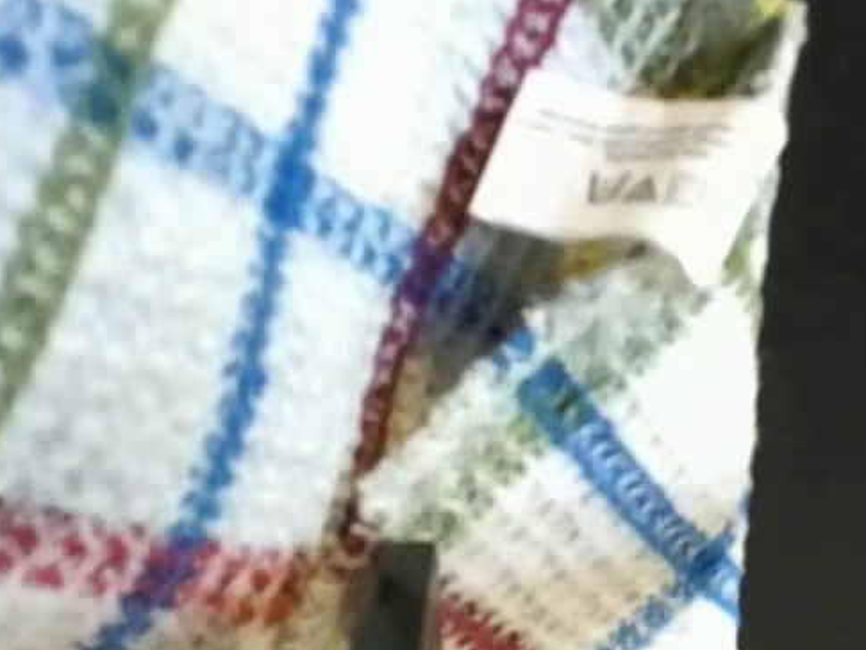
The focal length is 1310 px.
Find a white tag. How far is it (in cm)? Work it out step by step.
Position in the image: (641, 168)
Edges: (505, 121), (755, 195)
Size in the image = √((755 − 505)² + (195 − 121)²) = 261 px
Physical size ≈ 3.3 cm
Distance from the camera = focal length × physical size ÷ size in the image = 1310 × 3.3 ÷ 261 = 16.6 cm
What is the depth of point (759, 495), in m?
0.228
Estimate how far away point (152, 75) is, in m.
0.128
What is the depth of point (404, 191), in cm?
15.7
